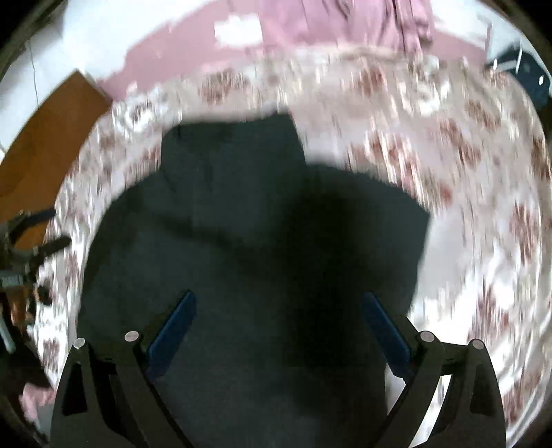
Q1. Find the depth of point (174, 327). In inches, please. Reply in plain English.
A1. Relative to the camera, point (174, 327) sits at a depth of 3.3 inches.

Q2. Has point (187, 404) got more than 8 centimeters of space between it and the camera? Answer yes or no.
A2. yes

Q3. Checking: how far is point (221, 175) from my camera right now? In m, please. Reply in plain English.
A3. Relative to the camera, point (221, 175) sits at a depth of 0.268 meters.

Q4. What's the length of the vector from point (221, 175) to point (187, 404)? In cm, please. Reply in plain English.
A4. The 3D distance between point (221, 175) and point (187, 404) comes to 28.6 centimeters.

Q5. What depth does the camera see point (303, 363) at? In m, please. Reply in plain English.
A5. In camera coordinates, point (303, 363) has a depth of 0.170 meters.

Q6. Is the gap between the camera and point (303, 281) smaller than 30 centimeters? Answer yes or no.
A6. yes

